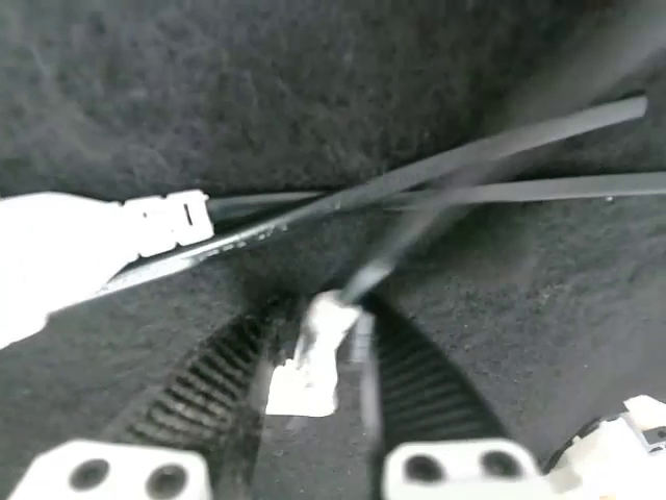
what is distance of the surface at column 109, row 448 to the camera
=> About 7.7 centimetres
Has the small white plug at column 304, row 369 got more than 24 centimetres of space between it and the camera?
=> No
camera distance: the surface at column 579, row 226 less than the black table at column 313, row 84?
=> No
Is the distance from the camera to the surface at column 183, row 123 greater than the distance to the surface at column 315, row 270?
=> No
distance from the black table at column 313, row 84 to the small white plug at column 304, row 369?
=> About 7.7 centimetres
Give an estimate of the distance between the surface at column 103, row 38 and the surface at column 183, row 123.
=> About 1.7 centimetres
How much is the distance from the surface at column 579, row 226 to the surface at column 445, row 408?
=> About 6.0 centimetres
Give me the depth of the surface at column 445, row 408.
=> About 8.9 centimetres
